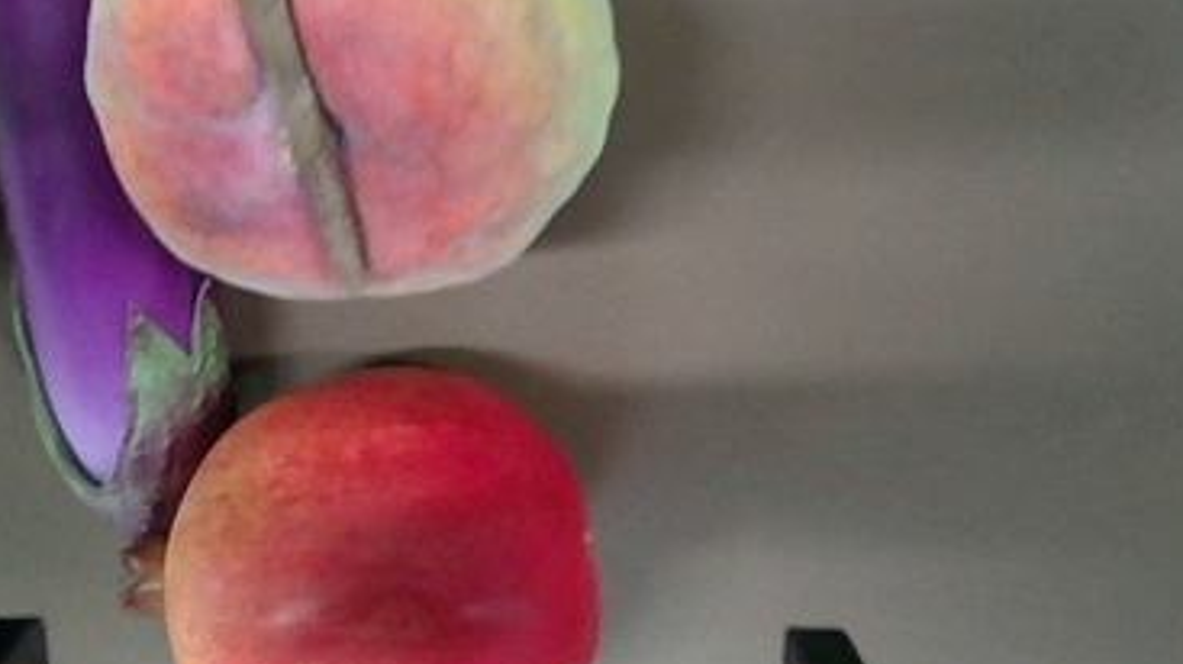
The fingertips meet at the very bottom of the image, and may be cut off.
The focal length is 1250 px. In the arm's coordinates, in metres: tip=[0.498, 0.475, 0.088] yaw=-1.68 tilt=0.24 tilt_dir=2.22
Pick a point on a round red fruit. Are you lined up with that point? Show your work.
Round red fruit: at (385, 588)
Spot straight below the gripper: (489, 484)
Error right in the picture ≈ -0.013 m
Error up in the picture ≈ -0.009 m
Picture right, in the arm's axes = (cos(yaw), sin(yaw)) = (cos(-1.68), sin(-1.68)) = (-0.109, -0.994)
Picture up, in the arm's axes = (-sin(yaw), cos(yaw)) = (0.994, -0.109)
Move = error right × picture right + error up × picture up = -0.013 × (-0.109, -0.994) + (-0.009) × (0.994, -0.109) = (-0.008, 0.014) m
Target = tip + move = (0.498, 0.475) + (-0.008, 0.014) = (0.490, 0.489) m
Length of the move = √((-0.008)² + 0.014²) = 0.016 m
Lined up (within 0.02 m)? 0.016 < 0.02, so yes
